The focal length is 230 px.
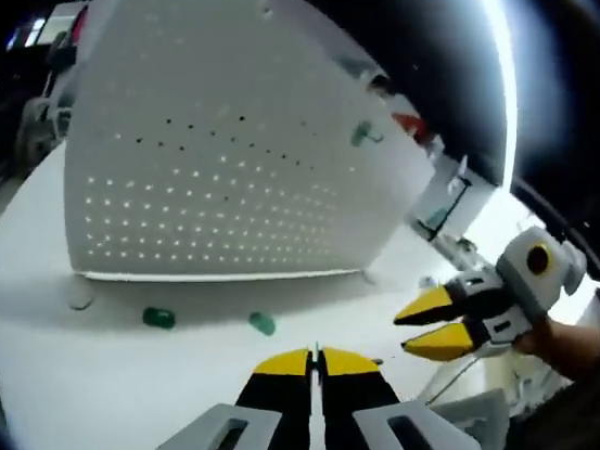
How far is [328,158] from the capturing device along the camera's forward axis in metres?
0.337

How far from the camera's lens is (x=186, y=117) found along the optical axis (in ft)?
0.658

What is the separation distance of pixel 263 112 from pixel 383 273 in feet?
2.186

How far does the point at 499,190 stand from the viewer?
11.886 feet

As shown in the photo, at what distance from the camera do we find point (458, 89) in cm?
228.0

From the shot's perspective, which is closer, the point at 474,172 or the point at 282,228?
the point at 282,228

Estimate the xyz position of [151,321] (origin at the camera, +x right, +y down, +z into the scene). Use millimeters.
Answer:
(-196, 121, 236)

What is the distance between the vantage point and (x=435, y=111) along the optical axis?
10.547 feet

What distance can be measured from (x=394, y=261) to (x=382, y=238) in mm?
359

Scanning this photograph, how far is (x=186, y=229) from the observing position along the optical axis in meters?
0.283

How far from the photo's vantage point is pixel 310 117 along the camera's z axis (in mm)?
278

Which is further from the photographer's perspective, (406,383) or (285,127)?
(406,383)

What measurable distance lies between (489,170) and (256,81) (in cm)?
540.7

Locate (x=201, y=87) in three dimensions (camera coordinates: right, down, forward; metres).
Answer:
(-0.101, -0.141, 0.188)

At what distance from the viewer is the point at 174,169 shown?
0.228 meters

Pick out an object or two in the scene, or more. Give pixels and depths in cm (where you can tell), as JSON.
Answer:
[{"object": "metal bracket", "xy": [450, 208]}, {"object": "green hook", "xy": [366, 136], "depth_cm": 34.5}, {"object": "small white disc", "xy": [80, 298]}, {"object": "white table", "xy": [59, 399]}, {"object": "white pegboard plate", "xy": [221, 139], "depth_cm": 23.8}]

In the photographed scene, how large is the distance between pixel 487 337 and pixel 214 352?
0.301 m

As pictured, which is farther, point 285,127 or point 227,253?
point 227,253
